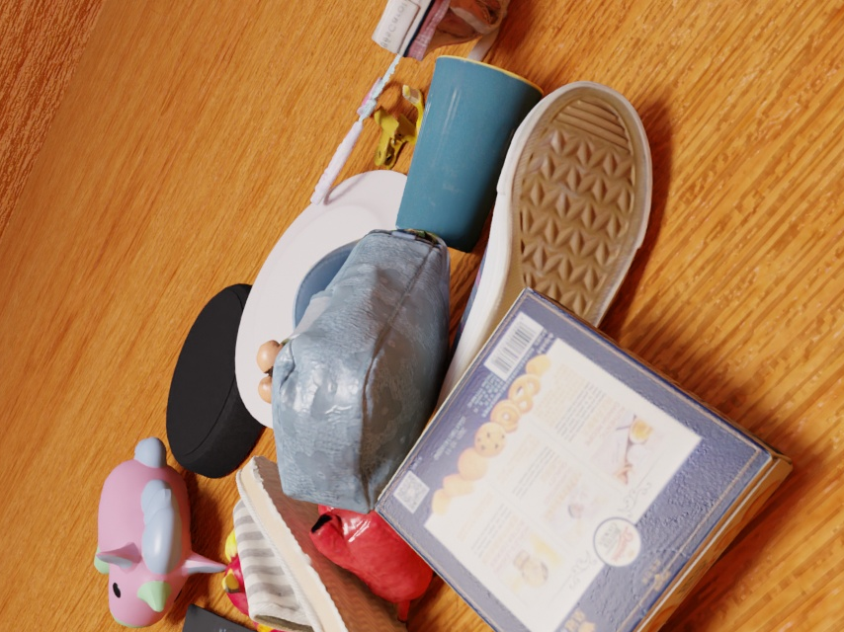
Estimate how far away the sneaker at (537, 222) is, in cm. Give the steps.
Edges: (615, 91), (441, 401)
Real span across the view ~ 21.2 cm
Span in the image = sqrt((615 - 441)**2 + (401 - 91)**2) = 355 px
Focal length ~ 910 px
Distance = focal length * real span / span in the image = 910 * 21.2 / 355 = 54.3 cm
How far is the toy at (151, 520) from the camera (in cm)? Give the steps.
Edges: (156, 438), (128, 627)
Real span across the view ~ 19.1 cm
Span in the image = sqrt((156 - 128)**2 + (627 - 438)**2) = 191 px
Distance = focal length * real span / span in the image = 910 * 19.1 / 191 = 91.0 cm
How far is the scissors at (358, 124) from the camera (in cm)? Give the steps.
Edges: (395, 56), (315, 205)
Real span across the view ~ 14.5 cm
Span in the image = sqrt((395 - 315)**2 + (205 - 56)**2) = 169 px
Distance = focal length * real span / span in the image = 910 * 14.5 / 169 = 78.1 cm
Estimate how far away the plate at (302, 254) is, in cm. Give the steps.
Edges: (393, 171), (246, 410)
Real span across the view ~ 23.8 cm
Span in the image = sqrt((393 - 246)**2 + (410 - 171)**2) = 281 px
Distance = focal length * real span / span in the image = 910 * 23.8 / 281 = 77.1 cm
